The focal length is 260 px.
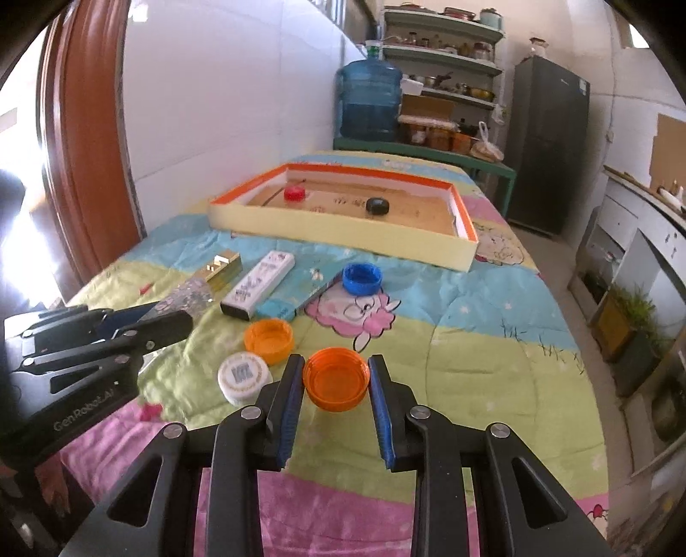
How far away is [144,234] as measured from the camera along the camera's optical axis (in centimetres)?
29.6

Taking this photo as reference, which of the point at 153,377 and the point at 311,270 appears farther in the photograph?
the point at 311,270

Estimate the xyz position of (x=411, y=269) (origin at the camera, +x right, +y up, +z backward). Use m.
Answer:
(0.066, 0.022, -0.232)

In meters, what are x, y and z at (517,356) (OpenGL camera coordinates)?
(0.130, -0.046, -0.157)

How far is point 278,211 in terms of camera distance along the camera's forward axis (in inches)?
9.91

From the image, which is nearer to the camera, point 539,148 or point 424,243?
point 424,243

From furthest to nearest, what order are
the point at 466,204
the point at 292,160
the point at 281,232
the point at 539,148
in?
the point at 539,148, the point at 292,160, the point at 466,204, the point at 281,232

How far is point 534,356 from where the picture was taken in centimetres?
15.5

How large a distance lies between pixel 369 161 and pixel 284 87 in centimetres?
31.3

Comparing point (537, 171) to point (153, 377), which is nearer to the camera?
point (153, 377)

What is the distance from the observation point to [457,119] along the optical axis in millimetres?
1736

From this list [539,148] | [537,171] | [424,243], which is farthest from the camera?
[537,171]

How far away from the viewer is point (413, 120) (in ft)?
3.086

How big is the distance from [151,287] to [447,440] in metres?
0.254

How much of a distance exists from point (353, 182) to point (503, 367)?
37.9 cm

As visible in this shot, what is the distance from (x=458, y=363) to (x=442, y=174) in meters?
0.588

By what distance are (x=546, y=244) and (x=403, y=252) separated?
2.090 meters

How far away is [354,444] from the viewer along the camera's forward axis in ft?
0.377

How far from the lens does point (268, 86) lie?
46.5cm

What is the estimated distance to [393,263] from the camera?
23.9 centimetres

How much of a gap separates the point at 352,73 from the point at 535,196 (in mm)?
1654

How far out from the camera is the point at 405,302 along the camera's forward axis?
19.8 centimetres

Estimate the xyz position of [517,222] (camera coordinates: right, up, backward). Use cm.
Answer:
(144.4, 57.2, -173.0)
